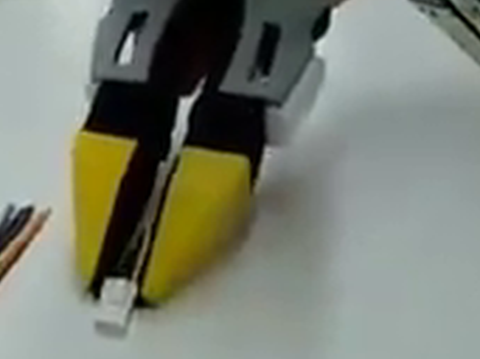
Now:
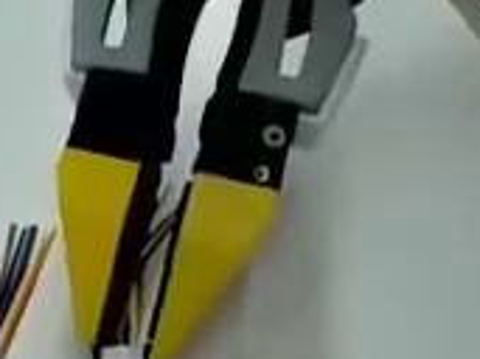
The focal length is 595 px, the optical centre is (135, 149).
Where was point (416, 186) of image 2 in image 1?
[417, 182]
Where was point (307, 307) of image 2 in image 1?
[295, 271]
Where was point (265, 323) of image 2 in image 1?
[250, 283]
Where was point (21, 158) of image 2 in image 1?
[31, 160]
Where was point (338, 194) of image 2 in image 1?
[335, 187]
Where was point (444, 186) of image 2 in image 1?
[446, 182]
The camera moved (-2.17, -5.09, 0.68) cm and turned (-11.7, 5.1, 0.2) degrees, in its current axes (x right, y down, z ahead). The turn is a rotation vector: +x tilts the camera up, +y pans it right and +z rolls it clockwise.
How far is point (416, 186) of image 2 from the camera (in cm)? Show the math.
Match in image 1: (417, 182)
Lens distortion: too large to triangulate
Estimated depth ≈ 23.5 cm
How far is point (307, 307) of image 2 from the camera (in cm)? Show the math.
Match in image 1: (295, 271)
Lens distortion: too large to triangulate
Estimated depth ≈ 18.4 cm
